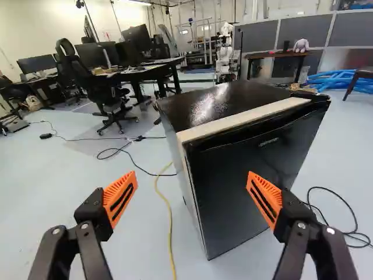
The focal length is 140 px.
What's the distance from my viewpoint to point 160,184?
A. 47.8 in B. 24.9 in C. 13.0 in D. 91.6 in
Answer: A
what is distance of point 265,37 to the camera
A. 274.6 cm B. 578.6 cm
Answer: A
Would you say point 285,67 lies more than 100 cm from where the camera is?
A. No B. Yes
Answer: B
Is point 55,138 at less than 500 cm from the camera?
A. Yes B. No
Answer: A
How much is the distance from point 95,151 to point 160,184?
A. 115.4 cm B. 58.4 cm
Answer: A
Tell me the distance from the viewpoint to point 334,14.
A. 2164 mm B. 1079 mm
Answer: A
